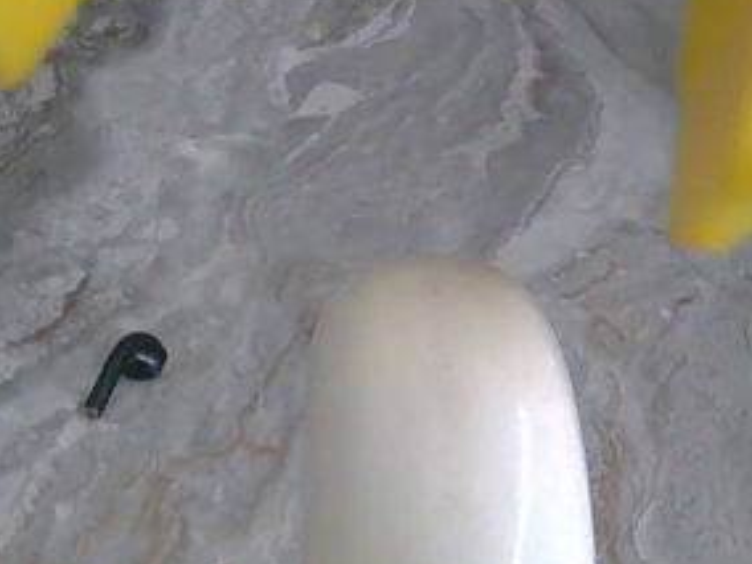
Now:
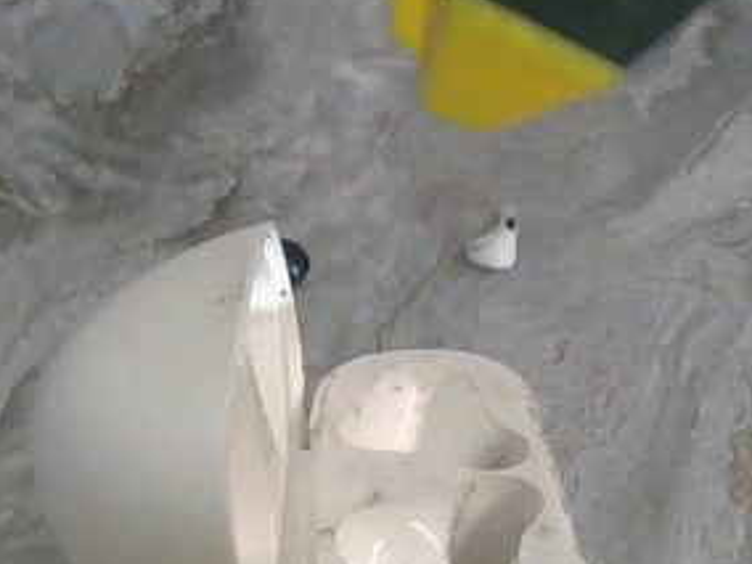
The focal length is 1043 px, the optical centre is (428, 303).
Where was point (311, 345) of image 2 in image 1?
[174, 437]
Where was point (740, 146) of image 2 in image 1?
[572, 197]
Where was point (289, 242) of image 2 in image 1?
[143, 332]
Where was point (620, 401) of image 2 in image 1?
hidden
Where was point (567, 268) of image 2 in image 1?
hidden
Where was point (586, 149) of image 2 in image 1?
[428, 212]
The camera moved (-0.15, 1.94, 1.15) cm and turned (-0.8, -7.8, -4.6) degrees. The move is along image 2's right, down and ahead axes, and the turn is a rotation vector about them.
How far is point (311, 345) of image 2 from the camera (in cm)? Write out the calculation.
Match in image 1: (174, 437)
Lens distortion: small
Without the rotation = (174, 437) rotated by (0.8, 7.8, 4.6) degrees = (312, 405)
Parallax in y = 405 - 345 = 60 px
Pixels from centre = 405 - 303 = 102 px
Depth = (focal length * move down - pixels from centre * move ahead) / parallax = (1043 * 1.94 - 102 * 1.15) / 60 = (2023.42 - 117.3) / 60 = 1906.12 / 60 = 31.8 cm
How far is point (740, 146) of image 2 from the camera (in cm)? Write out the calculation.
Match in image 1: (572, 197)
Lens distortion: small
Without the rotation = (572, 197) rotated by (0.8, 7.8, 4.6) degrees = (730, 197)
Parallax in y = 197 - 146 = 51 px
Pixels from centre = 197 - 303 = -106 px
Depth = (focal length * move down - pixels from centre * move ahead) / parallax = (1043 * 1.94 - (-106) * 1.15) / 51 = (2023.42 - (-121.9)) / 51 = 2145.32 / 51 = 42.1 cm
